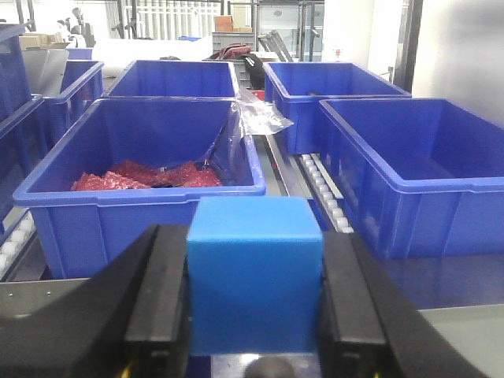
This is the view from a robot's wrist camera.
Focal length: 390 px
nearer of the stainless-steel roller-rail shelf at 325,194 and the large blue plastic bin at 142,200: the large blue plastic bin
the small bright blue cube at 255,272 width (real): 1.3 in
